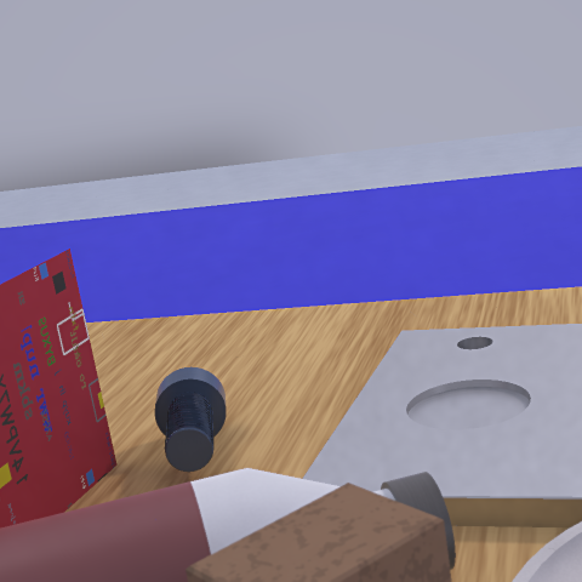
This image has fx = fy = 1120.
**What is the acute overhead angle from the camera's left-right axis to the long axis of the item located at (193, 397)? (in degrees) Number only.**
86

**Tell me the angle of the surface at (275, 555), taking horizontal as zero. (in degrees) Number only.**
0

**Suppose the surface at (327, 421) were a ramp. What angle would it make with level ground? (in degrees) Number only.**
0

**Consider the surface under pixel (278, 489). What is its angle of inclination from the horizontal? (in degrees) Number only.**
27

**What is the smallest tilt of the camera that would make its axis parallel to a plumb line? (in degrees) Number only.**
74

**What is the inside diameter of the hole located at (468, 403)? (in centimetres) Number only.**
5.2

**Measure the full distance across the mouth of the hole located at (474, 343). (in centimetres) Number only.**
1.7

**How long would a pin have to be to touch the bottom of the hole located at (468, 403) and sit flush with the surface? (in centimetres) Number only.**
0.3

